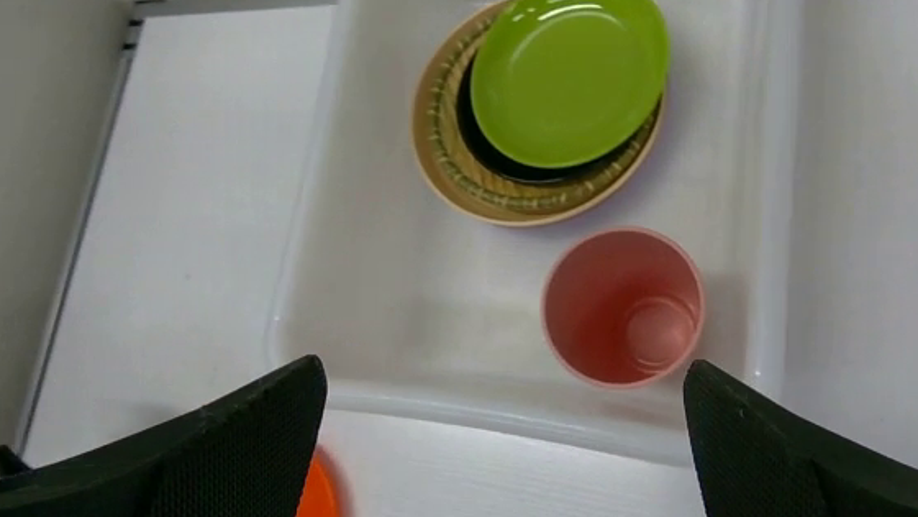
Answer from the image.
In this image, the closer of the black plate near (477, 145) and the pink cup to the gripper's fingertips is the pink cup.
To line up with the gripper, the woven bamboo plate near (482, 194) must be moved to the right in this image.
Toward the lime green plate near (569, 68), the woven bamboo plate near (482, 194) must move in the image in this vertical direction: up.
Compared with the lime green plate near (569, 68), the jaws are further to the left in the image.
